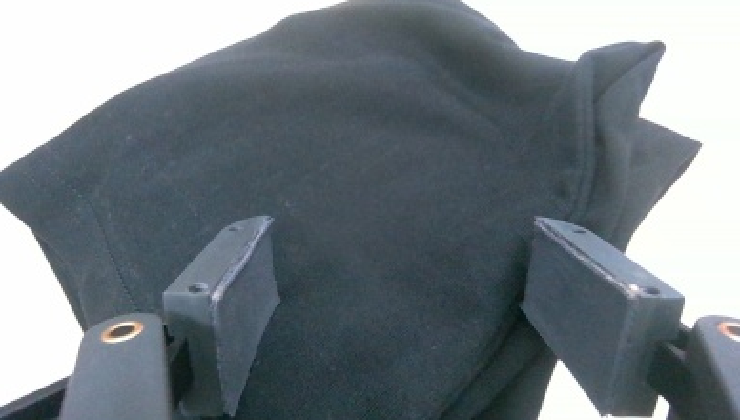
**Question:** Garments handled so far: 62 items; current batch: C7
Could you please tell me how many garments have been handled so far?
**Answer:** 62 items

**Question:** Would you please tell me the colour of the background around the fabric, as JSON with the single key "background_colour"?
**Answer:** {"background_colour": "white"}

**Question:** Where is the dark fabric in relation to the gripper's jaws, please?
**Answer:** The dark fabric is in front of the gripper, seen behind and between its jaws.

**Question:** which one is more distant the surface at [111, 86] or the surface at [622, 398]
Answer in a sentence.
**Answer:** Of the surface at [111, 86] and the surface at [622, 398], the more remote from the camera is the surface at [111, 86].

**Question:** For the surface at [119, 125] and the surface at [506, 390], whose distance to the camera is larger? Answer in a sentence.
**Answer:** Of the surface at [119, 125] and the surface at [506, 390], the one with the larger depth is the surface at [119, 125].

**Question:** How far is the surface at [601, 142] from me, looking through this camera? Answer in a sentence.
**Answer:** Measured from the camera, the surface at [601, 142] is 13.8 cm away.

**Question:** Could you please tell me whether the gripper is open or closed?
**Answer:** The gripper is open, with its two jaws held apart.

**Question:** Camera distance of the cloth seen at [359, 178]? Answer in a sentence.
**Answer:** The cloth seen at [359, 178] sits 14.1 cm from the camera.

